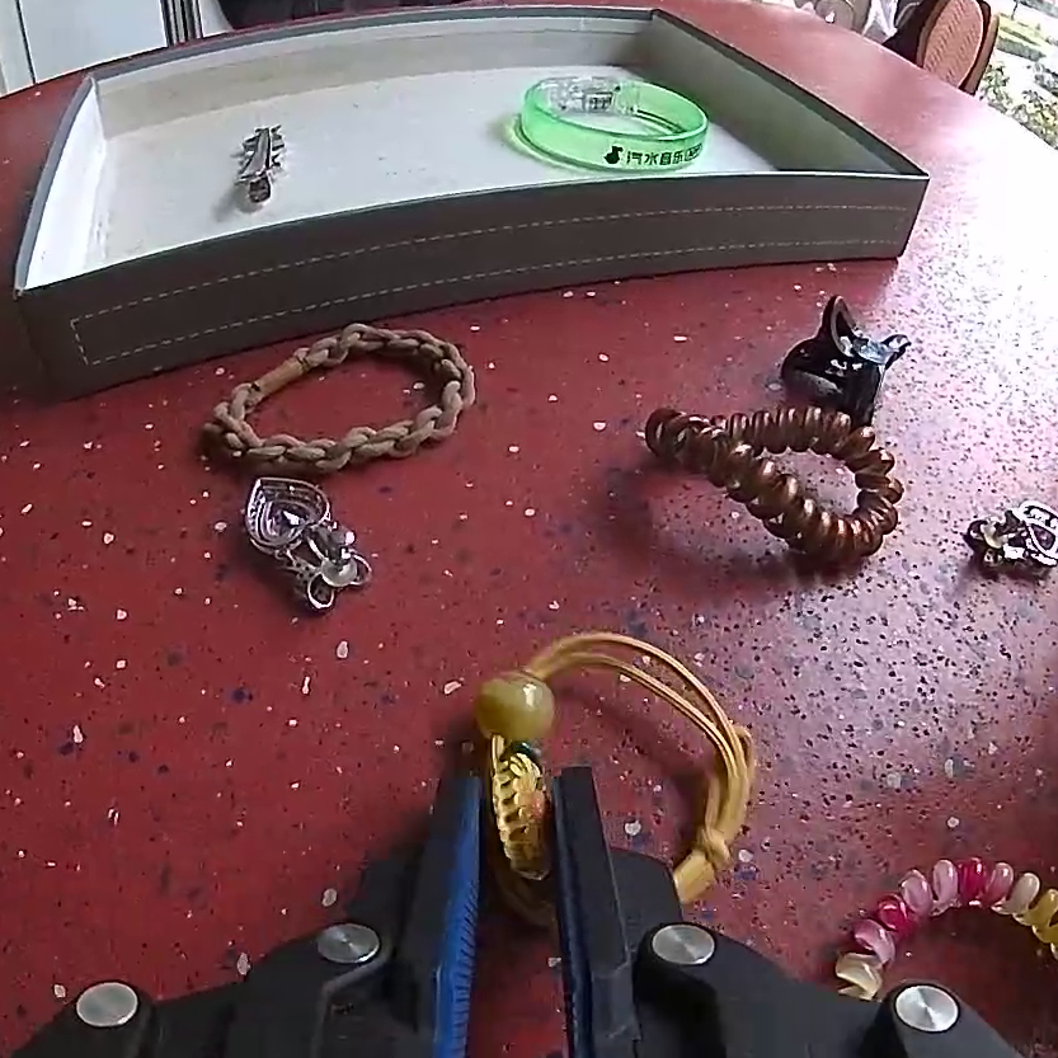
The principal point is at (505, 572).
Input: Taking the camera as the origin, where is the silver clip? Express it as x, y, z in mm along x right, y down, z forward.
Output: (-91, -148, 235)
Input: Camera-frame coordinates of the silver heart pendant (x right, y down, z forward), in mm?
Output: (-46, -13, 156)
